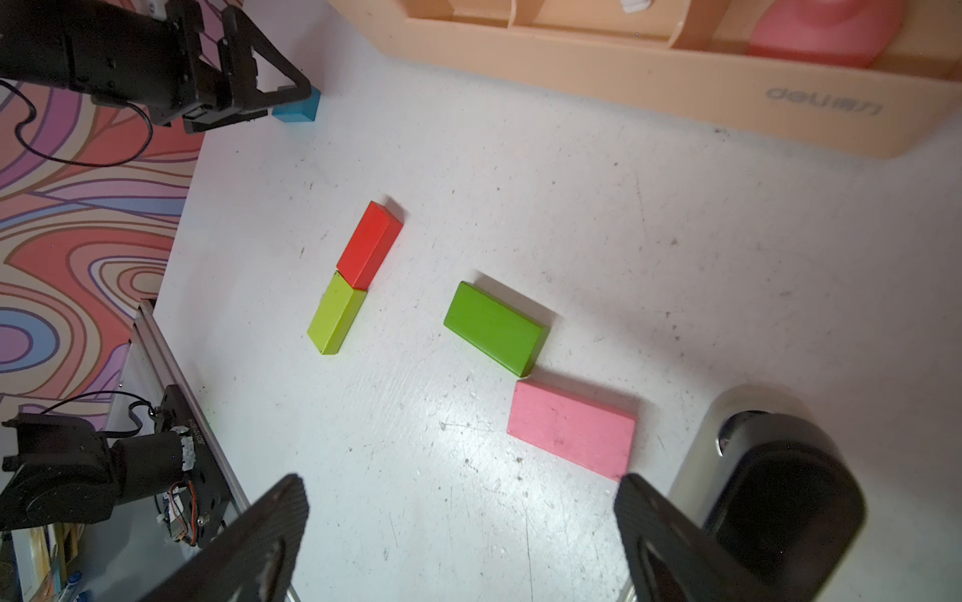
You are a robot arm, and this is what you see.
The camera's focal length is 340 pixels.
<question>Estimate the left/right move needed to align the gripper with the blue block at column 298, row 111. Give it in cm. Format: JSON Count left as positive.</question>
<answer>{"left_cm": 16.7}</answer>
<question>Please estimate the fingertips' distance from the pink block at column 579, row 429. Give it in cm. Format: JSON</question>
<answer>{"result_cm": 9.2}</answer>
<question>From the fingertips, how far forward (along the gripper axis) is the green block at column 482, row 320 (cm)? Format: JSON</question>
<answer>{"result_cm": 11.3}</answer>
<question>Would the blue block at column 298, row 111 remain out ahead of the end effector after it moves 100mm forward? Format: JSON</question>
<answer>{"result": true}</answer>
